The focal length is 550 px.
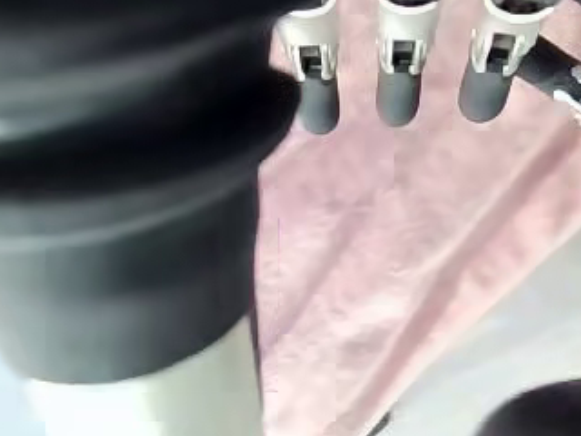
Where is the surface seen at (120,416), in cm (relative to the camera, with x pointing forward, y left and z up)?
(7.6, 2.1, -2.5)

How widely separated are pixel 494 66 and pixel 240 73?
4.59 inches

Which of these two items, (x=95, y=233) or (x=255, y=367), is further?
(x=255, y=367)

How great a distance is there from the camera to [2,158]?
0.057 meters

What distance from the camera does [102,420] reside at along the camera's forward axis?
0.251 ft

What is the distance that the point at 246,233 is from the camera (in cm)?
7.2

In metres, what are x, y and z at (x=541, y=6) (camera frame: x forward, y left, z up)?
(0.118, -0.059, 0.050)

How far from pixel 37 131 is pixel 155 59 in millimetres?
13

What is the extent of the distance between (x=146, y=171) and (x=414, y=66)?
0.400 feet

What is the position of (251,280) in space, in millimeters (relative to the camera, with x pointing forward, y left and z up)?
(77, 5, -8)

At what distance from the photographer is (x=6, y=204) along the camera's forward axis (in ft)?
0.188

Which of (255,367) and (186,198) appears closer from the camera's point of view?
(186,198)

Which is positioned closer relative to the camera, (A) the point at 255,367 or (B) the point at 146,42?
(B) the point at 146,42

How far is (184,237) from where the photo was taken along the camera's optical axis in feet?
0.214

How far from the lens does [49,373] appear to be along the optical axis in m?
0.073

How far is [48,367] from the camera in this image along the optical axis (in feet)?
0.239

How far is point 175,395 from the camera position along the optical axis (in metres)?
0.076

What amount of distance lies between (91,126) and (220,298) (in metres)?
0.027

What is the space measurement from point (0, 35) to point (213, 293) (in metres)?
0.036

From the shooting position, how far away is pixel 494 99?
0.164 m
